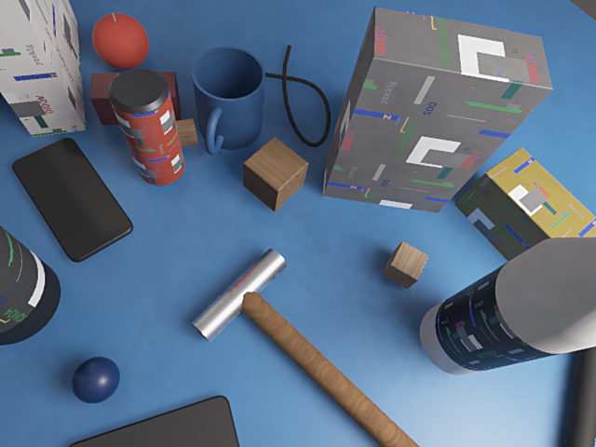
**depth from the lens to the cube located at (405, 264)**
45.0 cm

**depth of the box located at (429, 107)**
36.0 cm

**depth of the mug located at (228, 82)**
52.5 cm

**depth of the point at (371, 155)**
42.9 cm

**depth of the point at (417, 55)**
32.6 cm

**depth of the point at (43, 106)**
46.1 cm

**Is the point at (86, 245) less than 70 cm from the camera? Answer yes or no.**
Yes

